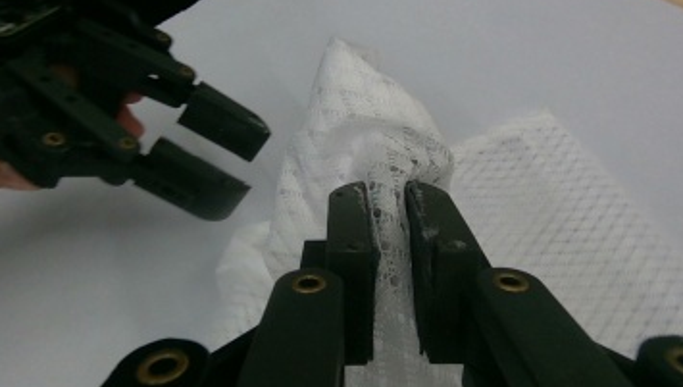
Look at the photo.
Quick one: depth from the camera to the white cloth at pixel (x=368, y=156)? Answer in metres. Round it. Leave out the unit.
0.11

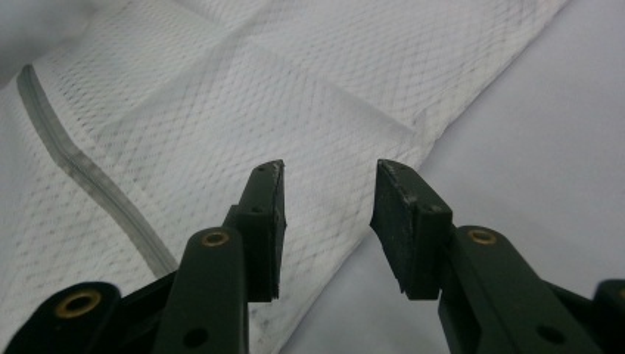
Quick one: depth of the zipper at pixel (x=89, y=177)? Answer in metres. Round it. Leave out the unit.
0.19

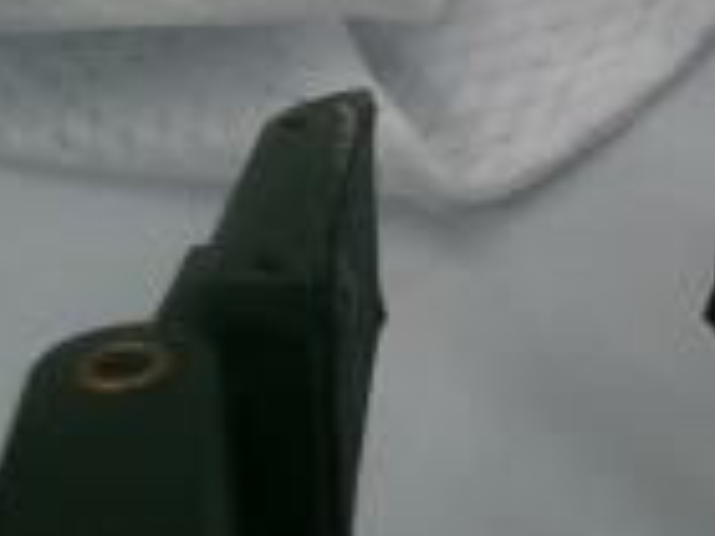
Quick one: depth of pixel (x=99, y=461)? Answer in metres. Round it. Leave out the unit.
0.06

